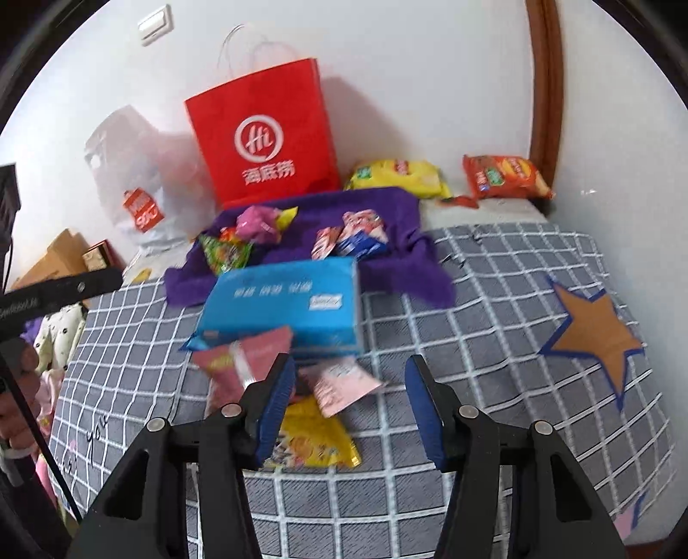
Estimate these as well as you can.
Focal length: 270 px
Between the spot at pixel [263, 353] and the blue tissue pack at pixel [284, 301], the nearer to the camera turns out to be the spot at pixel [263, 353].
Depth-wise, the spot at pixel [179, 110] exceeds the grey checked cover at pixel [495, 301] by 4.2 inches.
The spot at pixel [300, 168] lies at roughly 16.1 inches from the camera.
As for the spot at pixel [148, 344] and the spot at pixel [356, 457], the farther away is the spot at pixel [148, 344].
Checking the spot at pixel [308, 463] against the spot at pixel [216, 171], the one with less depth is the spot at pixel [308, 463].
